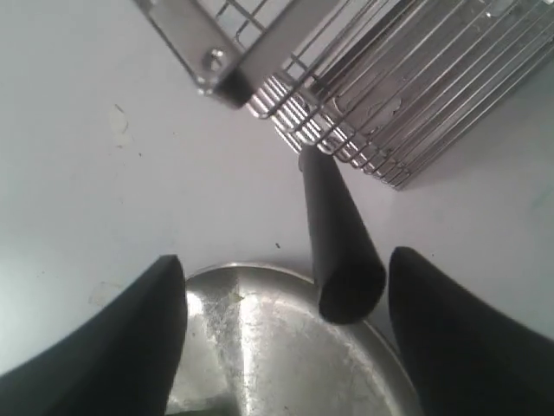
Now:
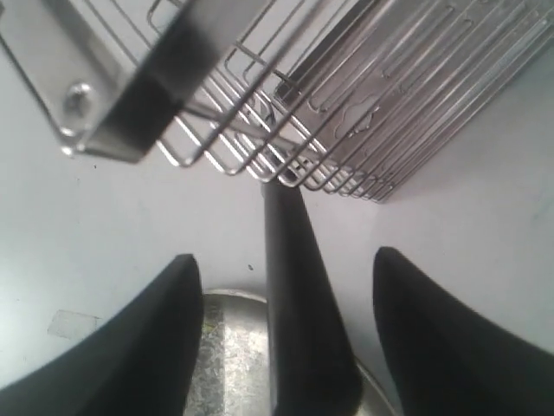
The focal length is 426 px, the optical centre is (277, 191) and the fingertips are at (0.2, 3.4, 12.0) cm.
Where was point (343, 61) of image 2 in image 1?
[366, 68]
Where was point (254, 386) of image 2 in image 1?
[277, 350]
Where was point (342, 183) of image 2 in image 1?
[367, 160]
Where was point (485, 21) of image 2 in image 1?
[491, 29]
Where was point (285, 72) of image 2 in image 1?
[318, 75]
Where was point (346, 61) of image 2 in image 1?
[369, 69]
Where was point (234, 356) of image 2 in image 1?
[259, 324]
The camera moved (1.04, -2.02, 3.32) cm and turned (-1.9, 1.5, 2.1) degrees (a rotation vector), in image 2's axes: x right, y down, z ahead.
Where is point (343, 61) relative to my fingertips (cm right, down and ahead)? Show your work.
Same point in image 1: (366, 68)
Lens distortion: small, but there's too little parallax to triangulate reliably
Estimated depth ~ 27.9 cm
Right of the camera = (x - centre x) * depth / focal length = (343 - 277) * 27.9 / 426 = 4.3 cm
Down from the camera = (y - centre y) * depth / focal length = (61 - 191) * 27.9 / 426 = -8.5 cm
Offset = (right, down, depth) - fingertips = (4.3, -8.5, 27.9) - (0.2, 3.4, 12.0) = (4.1, -11.9, 15.9) cm
Would the fingertips close on that exact spot? no
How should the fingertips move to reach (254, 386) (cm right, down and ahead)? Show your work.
Same point in image 1: (277, 350)
Lens distortion: small
With the camera's turn undone = (277, 350) rotated by (1.9, -1.5, -2.1) degrees = (271, 334)
Shift in y = 334 - 386 = -52 px
Pixels from centre = 334 - 191 = 143 px
Depth = (focal length * move down - pixels from centre * move ahead) / shift = (426 * (-2.02) - 143 * 3.32) / (-52) = (-860.52 - 474.76) / (-52) = -1335.28 / (-52) = 25.7 cm
Right of the camera = (x - centre x) * depth / focal length = (254 - 277) * 25.7 / 426 = -1.4 cm
Down from the camera = (y - centre y) * depth / focal length = (386 - 191) * 25.7 / 426 = 11.8 cm
Offset = (right, down, depth) - fingertips = (-1.4, 11.8, 25.7) - (0.2, 3.4, 12.0) = (-1.6, 8.4, 13.7) cm
Would the fingertips close on that exact spot? no
